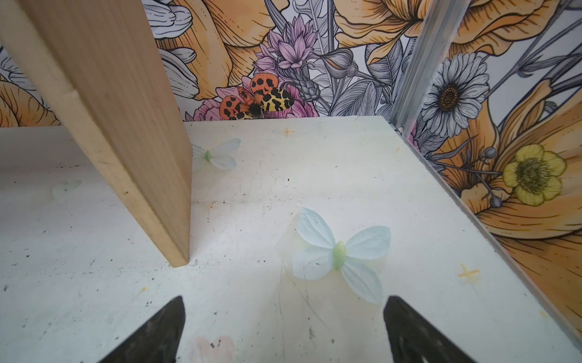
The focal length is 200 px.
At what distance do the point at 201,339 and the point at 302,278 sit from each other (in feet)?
0.31

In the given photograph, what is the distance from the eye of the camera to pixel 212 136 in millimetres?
361

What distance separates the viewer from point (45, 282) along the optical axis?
0.19 m

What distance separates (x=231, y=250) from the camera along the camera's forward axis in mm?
213

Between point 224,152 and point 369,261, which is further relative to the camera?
point 224,152

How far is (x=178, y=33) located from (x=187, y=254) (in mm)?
339

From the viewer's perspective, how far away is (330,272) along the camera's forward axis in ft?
0.65

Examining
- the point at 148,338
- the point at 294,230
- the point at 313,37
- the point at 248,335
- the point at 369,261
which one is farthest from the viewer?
the point at 313,37

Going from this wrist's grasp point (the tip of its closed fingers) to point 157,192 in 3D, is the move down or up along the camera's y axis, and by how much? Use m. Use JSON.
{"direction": "up", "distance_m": 0.050}

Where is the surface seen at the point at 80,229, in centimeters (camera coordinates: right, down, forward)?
(-23.3, 3.9, 23.0)

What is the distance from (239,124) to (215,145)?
7.4 centimetres

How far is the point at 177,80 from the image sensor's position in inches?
15.00

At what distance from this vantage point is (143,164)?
0.477 feet

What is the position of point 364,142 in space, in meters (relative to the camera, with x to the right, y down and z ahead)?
(0.137, -0.079, 0.351)

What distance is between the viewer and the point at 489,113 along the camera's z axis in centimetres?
28.1

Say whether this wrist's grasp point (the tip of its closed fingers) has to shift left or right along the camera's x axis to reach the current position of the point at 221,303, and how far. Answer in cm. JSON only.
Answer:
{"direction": "left", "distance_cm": 5.6}

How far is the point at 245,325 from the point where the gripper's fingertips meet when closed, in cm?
9.6

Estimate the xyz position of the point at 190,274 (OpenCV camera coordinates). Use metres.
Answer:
(-0.092, 0.074, 0.196)

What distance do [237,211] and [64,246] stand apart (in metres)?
0.18

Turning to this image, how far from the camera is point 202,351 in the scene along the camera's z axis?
15.7cm

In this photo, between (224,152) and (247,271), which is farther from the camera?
(224,152)

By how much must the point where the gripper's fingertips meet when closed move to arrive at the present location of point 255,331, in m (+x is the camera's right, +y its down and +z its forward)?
(-0.023, 0.055, 0.071)

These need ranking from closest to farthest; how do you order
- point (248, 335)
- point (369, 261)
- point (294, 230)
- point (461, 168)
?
point (248, 335), point (369, 261), point (294, 230), point (461, 168)

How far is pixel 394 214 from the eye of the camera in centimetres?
24.7

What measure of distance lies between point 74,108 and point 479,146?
1.417 ft

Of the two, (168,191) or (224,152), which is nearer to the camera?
(168,191)

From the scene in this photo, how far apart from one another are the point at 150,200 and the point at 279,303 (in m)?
0.13
